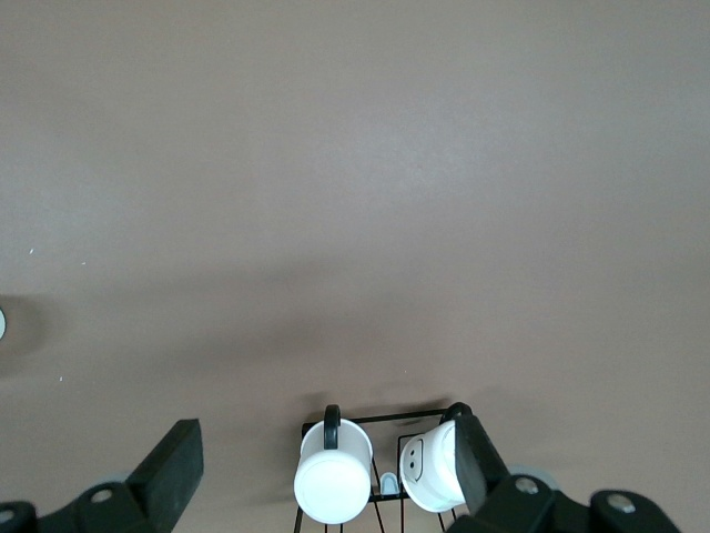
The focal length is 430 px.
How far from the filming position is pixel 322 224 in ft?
1.914

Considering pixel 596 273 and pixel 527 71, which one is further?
pixel 596 273

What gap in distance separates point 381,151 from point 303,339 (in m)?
0.280

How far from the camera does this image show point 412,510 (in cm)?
65.2

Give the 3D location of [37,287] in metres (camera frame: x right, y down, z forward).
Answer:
(-0.447, 0.026, 0.593)

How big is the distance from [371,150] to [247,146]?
16.3 centimetres

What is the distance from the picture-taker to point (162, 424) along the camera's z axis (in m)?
0.629

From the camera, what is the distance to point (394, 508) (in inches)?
25.55

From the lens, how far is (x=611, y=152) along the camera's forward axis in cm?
57.1

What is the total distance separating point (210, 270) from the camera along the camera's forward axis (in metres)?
0.592

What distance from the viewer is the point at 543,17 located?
1.778 ft

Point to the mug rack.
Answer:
(403, 496)

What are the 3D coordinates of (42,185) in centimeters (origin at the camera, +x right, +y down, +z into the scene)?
(-42.3, -11.0, 57.0)

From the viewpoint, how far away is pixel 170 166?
0.568 m

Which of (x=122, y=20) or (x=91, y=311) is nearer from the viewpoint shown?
(x=122, y=20)

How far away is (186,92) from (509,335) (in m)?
0.548

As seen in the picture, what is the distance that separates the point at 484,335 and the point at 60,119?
2.107 ft
